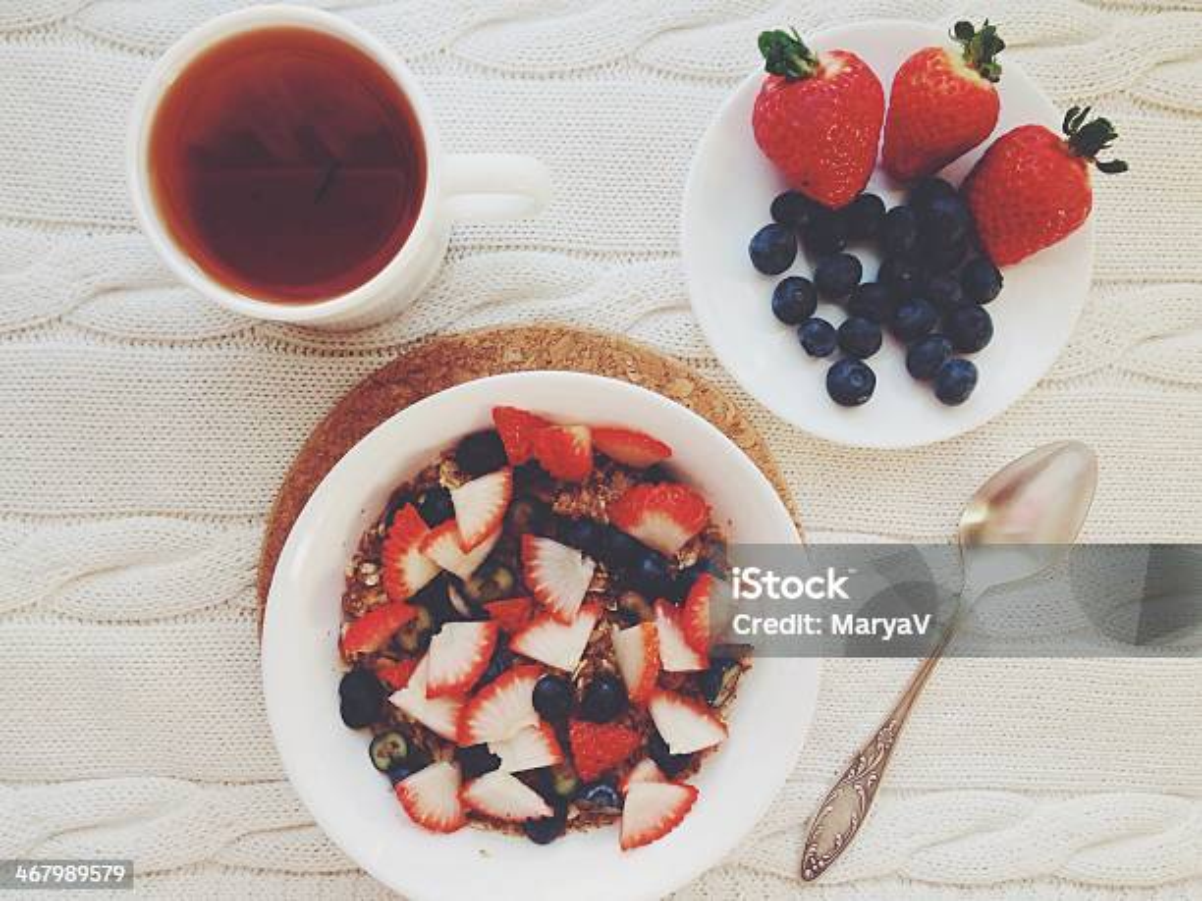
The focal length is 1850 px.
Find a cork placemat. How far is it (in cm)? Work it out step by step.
Pixel: (493, 362)
Edge pixels: (301, 448), (717, 389)
Apparent span = √((717 - 301)² + (448 - 389)²) = 420 px
True span ≈ 14.5 cm
Distance = focal length · true span / apparent span = 1850 · 14.5 / 420 = 63.9 cm
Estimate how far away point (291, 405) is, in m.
0.649
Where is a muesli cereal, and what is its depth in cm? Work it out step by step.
Pixel: (541, 635)
Edge pixels: (533, 839), (545, 419)
Apparent span = √((545 - 533)² + (839 - 419)²) = 420 px
True span ≈ 13.9 cm
Distance = focal length · true span / apparent span = 1850 · 13.9 / 420 = 61.2 cm
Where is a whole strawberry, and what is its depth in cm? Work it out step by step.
Pixel: (818, 118)
Edge pixels: (786, 32), (847, 201)
Apparent span = √((847 - 786)² + (201 - 32)²) = 180 px
True span ≈ 5.8 cm
Distance = focal length · true span / apparent span = 1850 · 5.8 / 180 = 59.6 cm
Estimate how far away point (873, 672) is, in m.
0.659
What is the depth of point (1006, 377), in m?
0.635
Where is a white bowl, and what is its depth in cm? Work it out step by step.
Pixel: (776, 348)
Edge pixels: (690, 179), (1043, 371)
Apparent span = √((1043 - 690)² + (371 - 179)²) = 402 px
True span ≈ 13.7 cm
Distance = focal length · true span / apparent span = 1850 · 13.7 / 402 = 63.0 cm
